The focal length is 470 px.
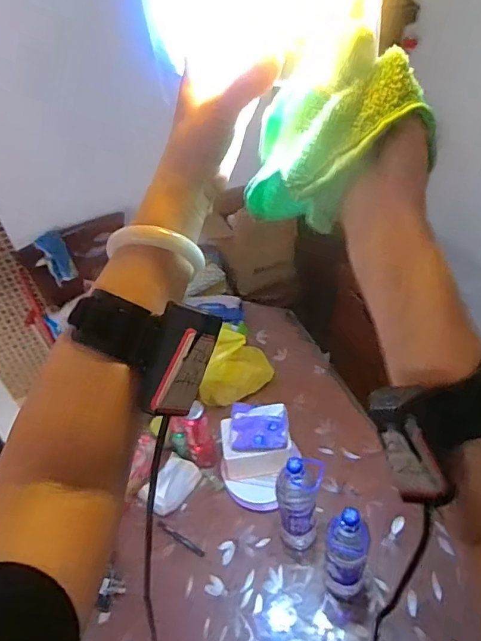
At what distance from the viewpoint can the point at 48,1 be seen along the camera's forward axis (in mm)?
1361

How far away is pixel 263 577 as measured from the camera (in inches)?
43.02

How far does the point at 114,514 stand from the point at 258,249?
68.62 inches

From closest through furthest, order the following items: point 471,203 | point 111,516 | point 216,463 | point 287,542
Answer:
point 111,516, point 287,542, point 216,463, point 471,203

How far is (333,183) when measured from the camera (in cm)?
29.7

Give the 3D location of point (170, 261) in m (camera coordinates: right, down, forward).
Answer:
(-0.049, -0.042, 0.330)

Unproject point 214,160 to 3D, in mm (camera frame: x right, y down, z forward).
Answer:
(-18, -113, 325)

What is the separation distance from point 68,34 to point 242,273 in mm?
1054

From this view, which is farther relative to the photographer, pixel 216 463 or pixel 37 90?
pixel 37 90

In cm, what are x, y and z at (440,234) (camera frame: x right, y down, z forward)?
(90.3, -39.1, 206.0)

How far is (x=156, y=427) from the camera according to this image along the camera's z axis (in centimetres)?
129.3

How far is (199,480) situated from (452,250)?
1.546 m

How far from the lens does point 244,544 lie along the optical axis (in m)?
1.140

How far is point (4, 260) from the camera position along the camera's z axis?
1.768 metres

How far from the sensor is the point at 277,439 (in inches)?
44.56

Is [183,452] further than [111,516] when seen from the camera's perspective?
Yes

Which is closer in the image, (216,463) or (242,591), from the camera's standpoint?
(242,591)

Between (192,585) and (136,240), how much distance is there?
3.267ft

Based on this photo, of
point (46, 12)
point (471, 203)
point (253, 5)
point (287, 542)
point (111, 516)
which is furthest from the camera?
point (471, 203)

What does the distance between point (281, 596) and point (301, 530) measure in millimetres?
158

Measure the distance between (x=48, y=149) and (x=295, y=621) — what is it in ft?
5.120

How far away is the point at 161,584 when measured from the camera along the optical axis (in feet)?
3.561

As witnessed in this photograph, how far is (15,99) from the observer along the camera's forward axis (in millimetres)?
1489
